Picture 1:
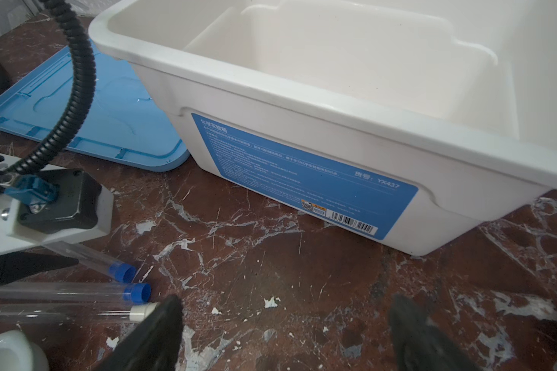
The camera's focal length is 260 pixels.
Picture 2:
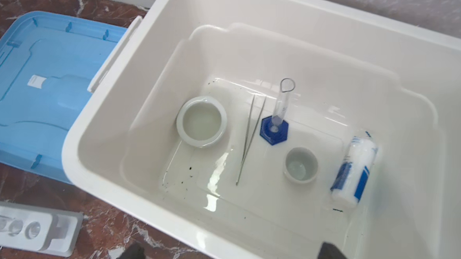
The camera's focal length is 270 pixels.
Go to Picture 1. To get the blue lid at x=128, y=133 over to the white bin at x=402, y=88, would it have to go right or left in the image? right
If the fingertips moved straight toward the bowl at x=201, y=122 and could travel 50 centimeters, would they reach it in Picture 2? yes
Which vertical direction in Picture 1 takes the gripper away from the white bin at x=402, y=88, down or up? down
